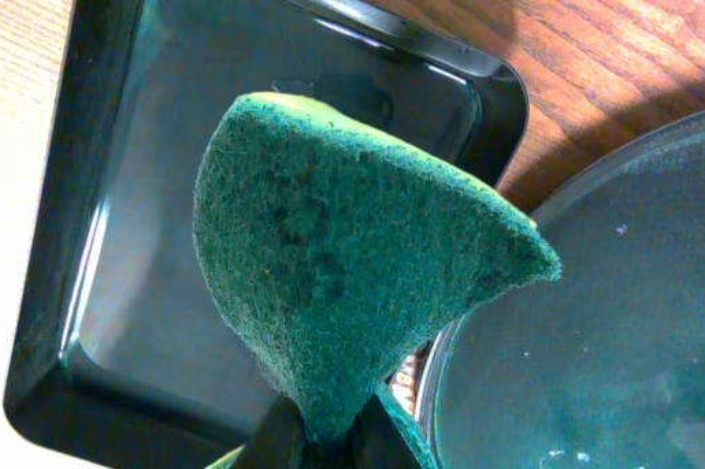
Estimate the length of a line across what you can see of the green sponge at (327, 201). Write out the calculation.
Real size: about 5.4 cm
Opposite edges: (248, 93), (428, 339)
Apparent size = sqrt((428 - 248)^2 + (339 - 93)^2) = 305 px
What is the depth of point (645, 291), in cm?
24.5
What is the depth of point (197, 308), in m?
0.260
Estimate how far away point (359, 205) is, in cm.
7.1
